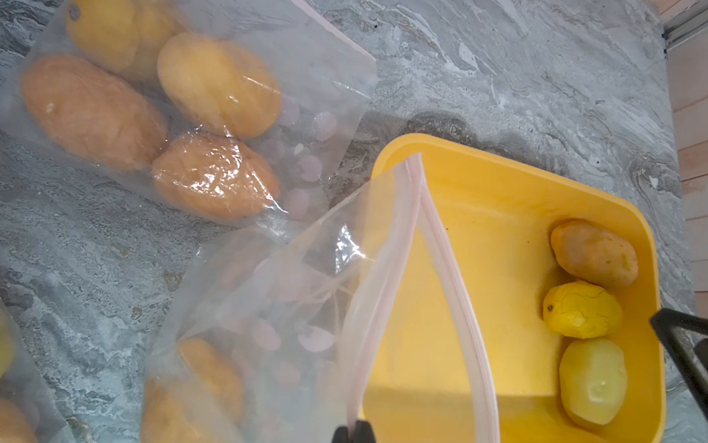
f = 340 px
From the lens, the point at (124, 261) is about 26 cm away.
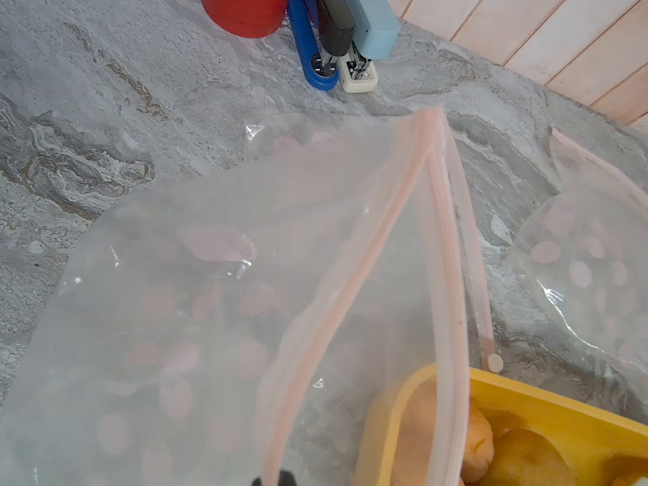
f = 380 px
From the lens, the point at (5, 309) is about 24 cm away.
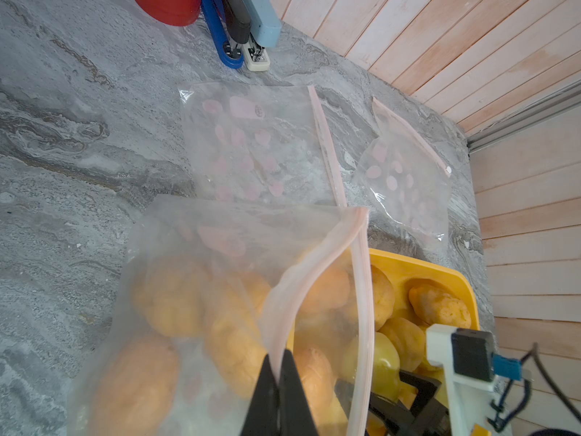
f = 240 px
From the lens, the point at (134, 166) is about 27 cm away.
